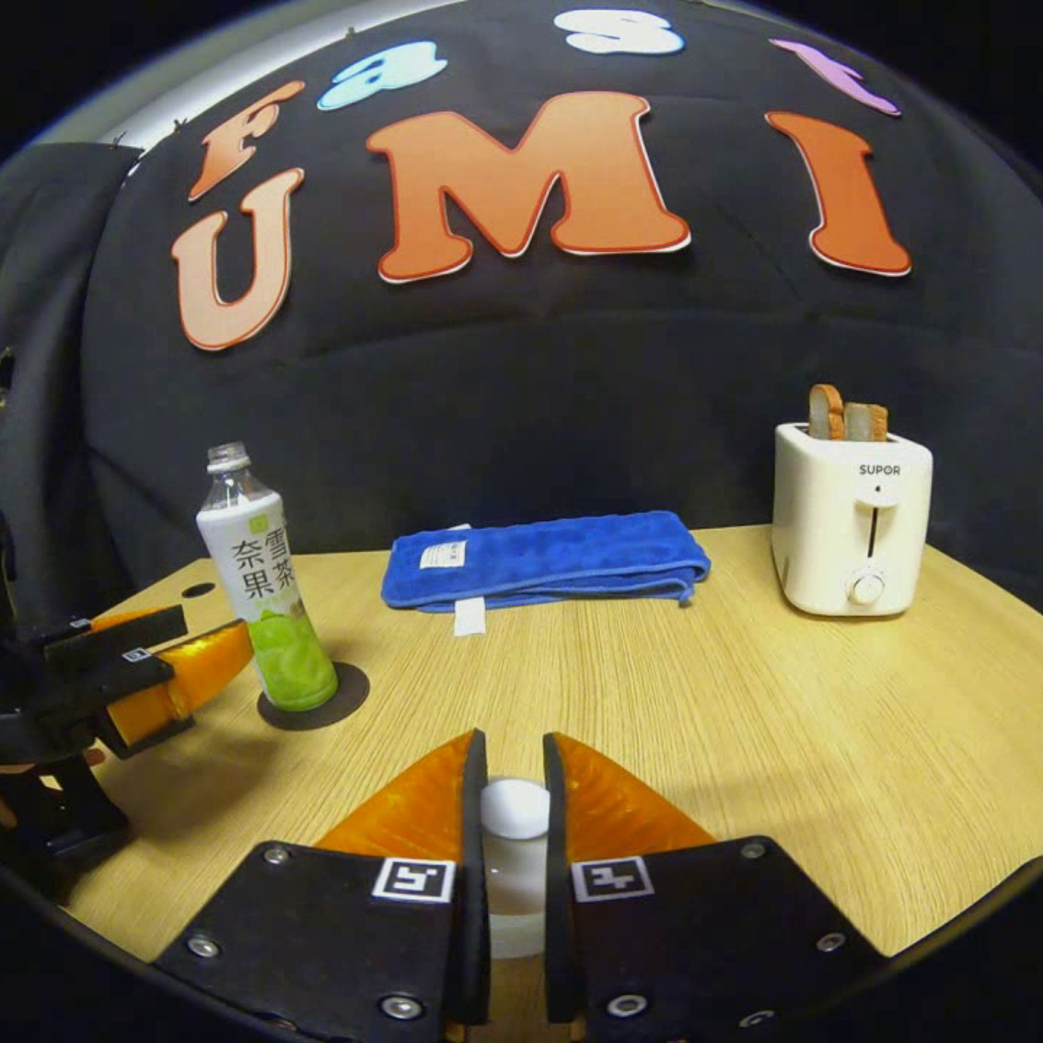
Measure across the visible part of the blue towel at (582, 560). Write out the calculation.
Actual size ≈ 38.8 cm
Edge pixels: (387, 568), (706, 555)
Apparent size = √((706 - 387)² + (568 - 555)²) = 319 px
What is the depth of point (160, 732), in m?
0.152
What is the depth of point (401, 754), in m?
0.268
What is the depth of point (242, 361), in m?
0.589
